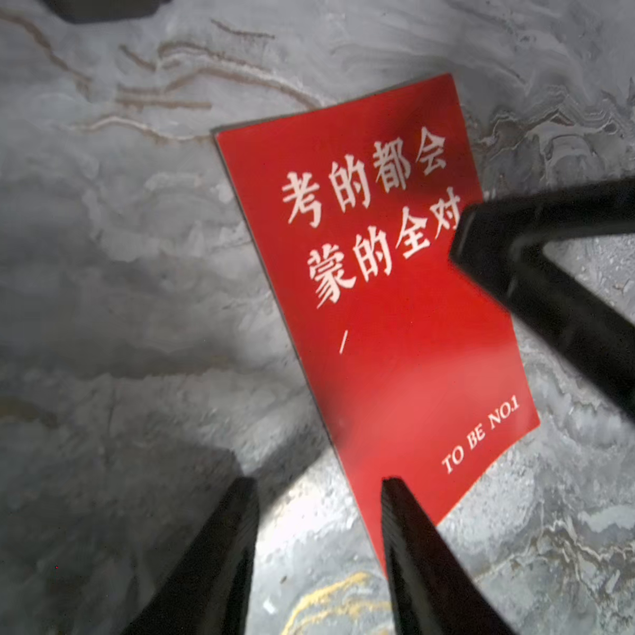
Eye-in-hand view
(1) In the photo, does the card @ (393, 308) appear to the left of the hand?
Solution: nope
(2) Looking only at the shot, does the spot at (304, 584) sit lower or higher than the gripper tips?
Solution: lower
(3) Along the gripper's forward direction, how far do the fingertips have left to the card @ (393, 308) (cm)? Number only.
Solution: 4.7
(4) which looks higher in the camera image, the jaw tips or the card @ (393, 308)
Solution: the card @ (393, 308)
